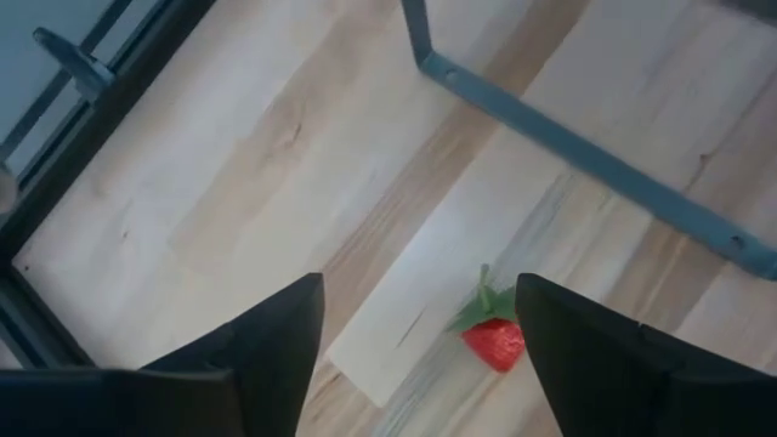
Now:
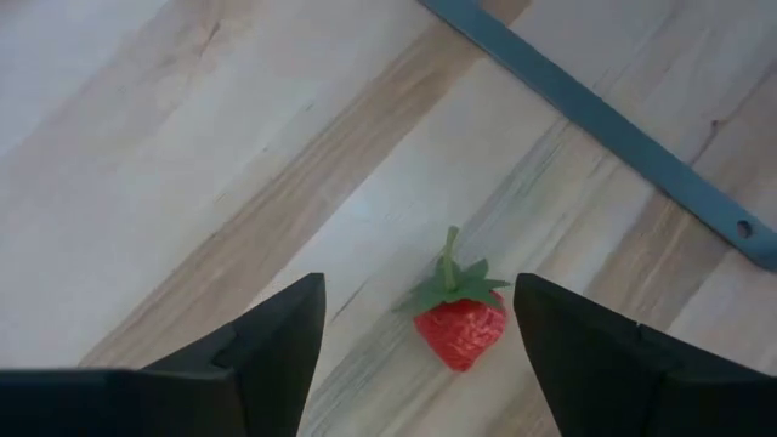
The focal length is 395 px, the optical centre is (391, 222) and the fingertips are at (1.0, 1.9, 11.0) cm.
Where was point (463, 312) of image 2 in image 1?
[497, 328]
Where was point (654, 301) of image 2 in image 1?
[661, 310]
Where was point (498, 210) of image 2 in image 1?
[524, 244]
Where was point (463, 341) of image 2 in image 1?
[498, 349]
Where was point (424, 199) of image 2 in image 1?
[466, 241]
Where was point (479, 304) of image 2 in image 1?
[508, 321]
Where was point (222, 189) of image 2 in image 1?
[316, 245]
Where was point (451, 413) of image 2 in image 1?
[498, 406]
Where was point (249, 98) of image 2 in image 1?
[328, 176]
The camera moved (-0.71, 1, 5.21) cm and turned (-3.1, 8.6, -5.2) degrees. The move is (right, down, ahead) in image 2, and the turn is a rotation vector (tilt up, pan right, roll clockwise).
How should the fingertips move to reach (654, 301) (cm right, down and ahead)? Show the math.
In image 1: (661, 310)
Lens distortion: small
With the camera's turn undone = (661, 310) rotated by (3.1, -8.6, 5.2) degrees = (572, 301)
Shift in x = 572 - 654 = -82 px
Pixels from centre = 572 - 391 = 181 px
Depth = (focal length × move right - pixels from centre × move ahead) / shift = (395 × (-0.71) - 181 × 5.21) / (-82) = (-280.45 - 943.01) / (-82) = -1223.46 / (-82) = 14.9 cm
Right of the camera ≈ 10.1 cm
Down from the camera ≈ 3.0 cm
Offset = (right, down, depth) - fingertips = (10.1, 3.0, 14.9) - (1.0, 1.9, 11.0) = (9.1, 1.1, 3.9) cm
Between the fingers? no
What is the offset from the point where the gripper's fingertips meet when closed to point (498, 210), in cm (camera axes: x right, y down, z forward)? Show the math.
In image 1: (524, 244)
Lens distortion: small
With the camera's turn undone = (524, 244) rotated by (3.1, -8.6, 5.2) degrees = (459, 231)
Shift in x = 459 - 498 = -39 px
Pixels from centre = 459 - 391 = 68 px
Depth = (focal length × move right - pixels from centre × move ahead) / shift = (395 × (-0.71) - 68 × 5.21) / (-39) = (-280.45 - 354.28) / (-39) = -634.73 / (-39) = 16.3 cm
Right of the camera = (x - centre x) × depth / focal length = (498 - 391) × 16.3 / 395 = 4.4 cm
Down from the camera = (y - centre y) × depth / focal length = (210 - 222) × 16.3 / 395 = -0.5 cm
Offset = (right, down, depth) - fingertips = (4.4, -0.5, 16.3) - (1.0, 1.9, 11.0) = (3.4, -2.4, 5.3) cm
Between the fingers? no
